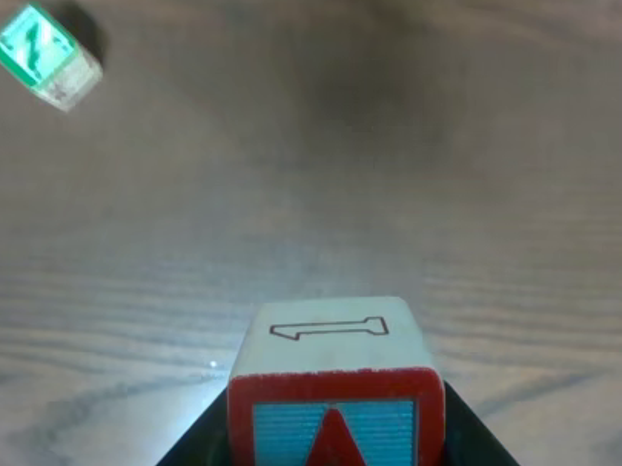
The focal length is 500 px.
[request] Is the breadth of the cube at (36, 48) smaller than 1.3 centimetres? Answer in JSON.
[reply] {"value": false}
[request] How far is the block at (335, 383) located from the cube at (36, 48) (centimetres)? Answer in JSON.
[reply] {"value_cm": 22.3}
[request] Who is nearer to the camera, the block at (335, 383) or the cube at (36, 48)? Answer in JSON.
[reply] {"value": "block"}
